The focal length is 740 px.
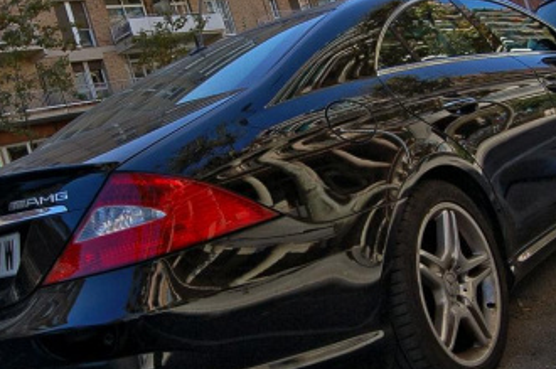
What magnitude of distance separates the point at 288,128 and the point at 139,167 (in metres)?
0.52

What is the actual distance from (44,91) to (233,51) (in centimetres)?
2860

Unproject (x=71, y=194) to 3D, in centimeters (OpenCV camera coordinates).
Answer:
(-58, 3, 207)

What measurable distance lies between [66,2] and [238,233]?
32.2 metres

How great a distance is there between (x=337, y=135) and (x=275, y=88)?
261 mm

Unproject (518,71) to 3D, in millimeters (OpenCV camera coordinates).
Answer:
(1164, -548, 3561)

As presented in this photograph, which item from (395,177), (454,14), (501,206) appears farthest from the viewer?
(454,14)

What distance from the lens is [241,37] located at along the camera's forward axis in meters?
3.33

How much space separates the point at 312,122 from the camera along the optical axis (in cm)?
242

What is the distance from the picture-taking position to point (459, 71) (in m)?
3.18

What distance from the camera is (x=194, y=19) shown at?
3475 centimetres

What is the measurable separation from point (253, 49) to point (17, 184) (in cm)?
114

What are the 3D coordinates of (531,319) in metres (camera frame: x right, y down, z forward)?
(1.12, 0.60, 3.30)

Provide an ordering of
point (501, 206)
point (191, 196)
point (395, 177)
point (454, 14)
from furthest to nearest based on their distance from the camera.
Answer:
point (454, 14), point (501, 206), point (395, 177), point (191, 196)

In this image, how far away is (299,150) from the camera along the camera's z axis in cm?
231

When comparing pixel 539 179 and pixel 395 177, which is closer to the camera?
pixel 395 177

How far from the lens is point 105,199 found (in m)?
2.04

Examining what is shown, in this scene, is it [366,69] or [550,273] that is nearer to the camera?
[366,69]

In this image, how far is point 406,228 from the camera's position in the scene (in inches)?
97.8

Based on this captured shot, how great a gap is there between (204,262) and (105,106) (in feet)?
5.05

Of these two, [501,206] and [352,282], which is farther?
[501,206]

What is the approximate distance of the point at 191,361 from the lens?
1994 millimetres

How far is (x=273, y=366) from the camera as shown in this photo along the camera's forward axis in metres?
2.13
